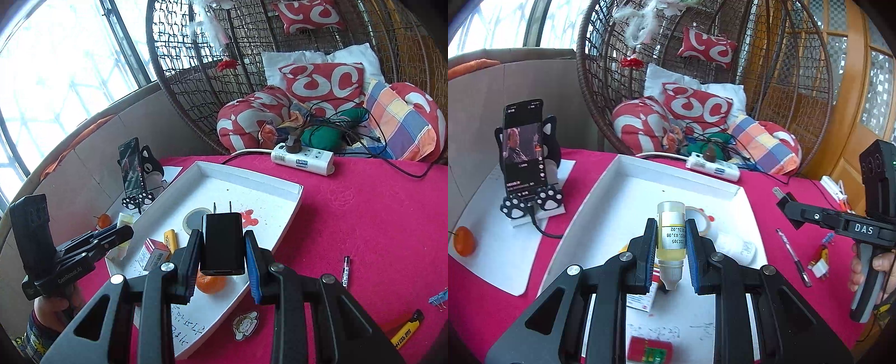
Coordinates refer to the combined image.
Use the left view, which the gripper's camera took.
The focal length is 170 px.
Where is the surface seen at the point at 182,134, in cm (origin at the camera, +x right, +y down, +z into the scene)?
(-17.5, -24.5, 72.7)

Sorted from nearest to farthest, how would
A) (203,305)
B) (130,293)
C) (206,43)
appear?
(130,293), (203,305), (206,43)

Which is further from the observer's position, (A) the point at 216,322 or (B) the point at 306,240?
(B) the point at 306,240

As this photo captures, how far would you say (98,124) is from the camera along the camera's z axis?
424 mm

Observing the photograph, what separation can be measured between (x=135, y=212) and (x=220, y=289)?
1.070ft

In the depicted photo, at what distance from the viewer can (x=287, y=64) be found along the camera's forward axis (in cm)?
56.2

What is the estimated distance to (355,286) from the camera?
0.136 metres

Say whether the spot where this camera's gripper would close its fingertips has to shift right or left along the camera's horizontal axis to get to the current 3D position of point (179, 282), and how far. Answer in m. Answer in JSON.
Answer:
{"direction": "left", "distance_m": 0.022}

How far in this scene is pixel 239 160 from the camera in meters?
0.418

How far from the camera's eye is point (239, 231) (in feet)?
0.381

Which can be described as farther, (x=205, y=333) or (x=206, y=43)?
(x=206, y=43)

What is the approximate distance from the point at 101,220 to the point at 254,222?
42.2cm

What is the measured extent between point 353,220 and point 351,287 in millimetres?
101

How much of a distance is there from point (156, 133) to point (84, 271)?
60.6cm

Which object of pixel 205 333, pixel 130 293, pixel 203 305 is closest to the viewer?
pixel 130 293

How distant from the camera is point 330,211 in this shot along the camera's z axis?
22.9 centimetres

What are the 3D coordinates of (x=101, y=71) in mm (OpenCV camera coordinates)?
(-575, -561, 518)

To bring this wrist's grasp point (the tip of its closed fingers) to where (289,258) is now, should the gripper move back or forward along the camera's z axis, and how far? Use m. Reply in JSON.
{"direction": "forward", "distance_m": 0.077}

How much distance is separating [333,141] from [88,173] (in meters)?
0.699

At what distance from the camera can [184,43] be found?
47.0cm

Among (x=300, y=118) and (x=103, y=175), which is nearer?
(x=103, y=175)

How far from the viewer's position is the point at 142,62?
568mm

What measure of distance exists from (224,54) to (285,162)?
0.463 metres

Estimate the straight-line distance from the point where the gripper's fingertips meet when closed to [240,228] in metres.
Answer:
0.018

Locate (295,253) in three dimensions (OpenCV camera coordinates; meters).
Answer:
(0.099, 0.087, 0.209)

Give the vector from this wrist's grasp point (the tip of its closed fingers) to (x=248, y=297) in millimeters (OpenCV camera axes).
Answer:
(32, 102, 59)

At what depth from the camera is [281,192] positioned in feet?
0.906
